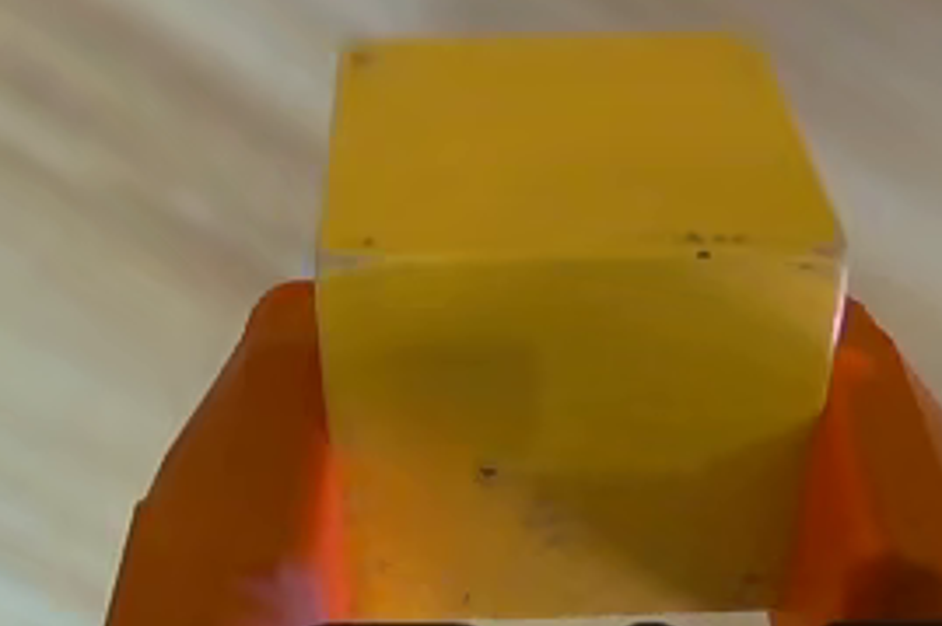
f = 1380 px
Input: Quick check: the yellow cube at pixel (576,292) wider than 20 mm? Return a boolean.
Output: True
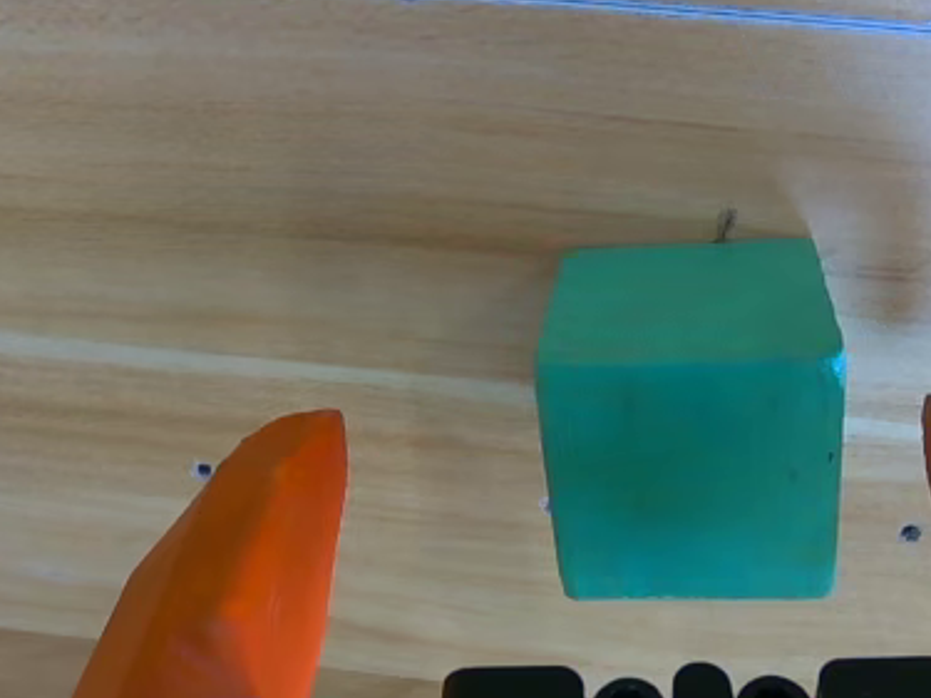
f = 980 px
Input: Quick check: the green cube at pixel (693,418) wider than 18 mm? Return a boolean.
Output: True
